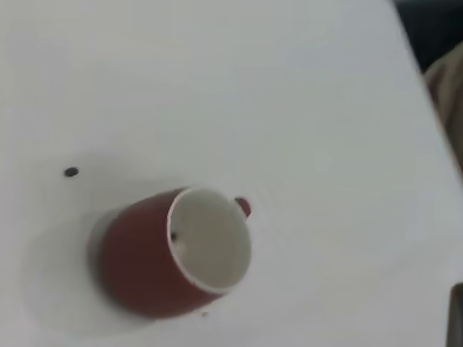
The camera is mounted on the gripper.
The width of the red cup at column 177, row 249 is 10.6 centimetres.
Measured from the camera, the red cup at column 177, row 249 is 50.3 centimetres away.
